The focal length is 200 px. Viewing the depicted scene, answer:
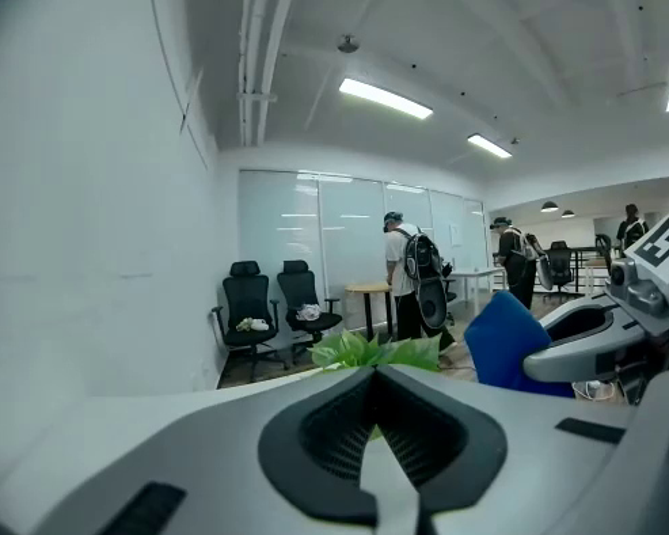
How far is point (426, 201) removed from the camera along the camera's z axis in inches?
143.25

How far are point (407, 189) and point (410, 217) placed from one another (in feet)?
1.823

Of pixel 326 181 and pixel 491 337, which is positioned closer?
pixel 491 337

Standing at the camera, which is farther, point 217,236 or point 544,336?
point 217,236

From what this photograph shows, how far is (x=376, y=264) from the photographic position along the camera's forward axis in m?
3.142

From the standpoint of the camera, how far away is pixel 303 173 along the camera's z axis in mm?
2799

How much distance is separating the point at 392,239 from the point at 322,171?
1708 millimetres

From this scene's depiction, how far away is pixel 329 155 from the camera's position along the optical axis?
2933 millimetres

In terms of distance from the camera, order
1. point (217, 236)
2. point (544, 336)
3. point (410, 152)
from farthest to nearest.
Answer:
1. point (410, 152)
2. point (217, 236)
3. point (544, 336)

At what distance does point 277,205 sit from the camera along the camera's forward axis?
267.3cm

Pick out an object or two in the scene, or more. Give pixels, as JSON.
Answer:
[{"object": "cloth", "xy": [510, 342]}]

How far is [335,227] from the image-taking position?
2.952 m

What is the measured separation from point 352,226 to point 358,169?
38.64 inches

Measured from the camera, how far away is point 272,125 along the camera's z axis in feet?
8.522

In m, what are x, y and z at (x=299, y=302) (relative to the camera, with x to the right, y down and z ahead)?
(-0.439, 0.425, 2.524)

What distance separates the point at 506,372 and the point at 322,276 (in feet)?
9.047

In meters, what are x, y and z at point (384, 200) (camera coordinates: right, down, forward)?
(0.823, -1.141, 3.267)

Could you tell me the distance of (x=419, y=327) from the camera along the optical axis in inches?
73.37
